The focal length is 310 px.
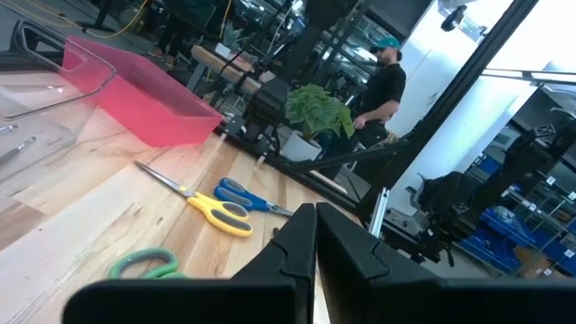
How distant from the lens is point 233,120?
79.0 centimetres

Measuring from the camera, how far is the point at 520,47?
125.89 inches

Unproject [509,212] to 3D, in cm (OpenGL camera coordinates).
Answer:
(303.3, -69.3, -407.9)

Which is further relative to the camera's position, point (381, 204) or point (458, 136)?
point (458, 136)

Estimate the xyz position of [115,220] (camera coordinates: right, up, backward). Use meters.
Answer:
(-0.187, -0.063, -0.329)

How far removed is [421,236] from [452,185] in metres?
2.934

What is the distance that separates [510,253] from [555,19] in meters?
2.873

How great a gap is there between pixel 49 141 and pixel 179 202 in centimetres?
17.2

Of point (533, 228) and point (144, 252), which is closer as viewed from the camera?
point (144, 252)

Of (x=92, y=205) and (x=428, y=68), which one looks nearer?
(x=92, y=205)

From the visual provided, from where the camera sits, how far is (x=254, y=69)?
1980 millimetres

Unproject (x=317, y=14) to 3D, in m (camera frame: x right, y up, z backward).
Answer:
(0.064, 0.323, -0.663)

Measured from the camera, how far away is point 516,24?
0.670 metres

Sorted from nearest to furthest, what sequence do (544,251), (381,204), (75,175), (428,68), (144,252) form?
(144,252)
(75,175)
(381,204)
(428,68)
(544,251)

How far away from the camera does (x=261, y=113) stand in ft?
2.412

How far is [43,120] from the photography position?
15.94 inches

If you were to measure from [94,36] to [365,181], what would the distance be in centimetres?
394.1

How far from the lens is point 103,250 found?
0.290 m

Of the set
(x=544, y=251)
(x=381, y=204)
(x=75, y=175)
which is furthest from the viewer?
(x=544, y=251)

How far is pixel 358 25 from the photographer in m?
4.129

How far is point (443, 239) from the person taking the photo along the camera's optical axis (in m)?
0.856

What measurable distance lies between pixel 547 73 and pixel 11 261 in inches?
158.27

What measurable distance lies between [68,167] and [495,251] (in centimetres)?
488.1
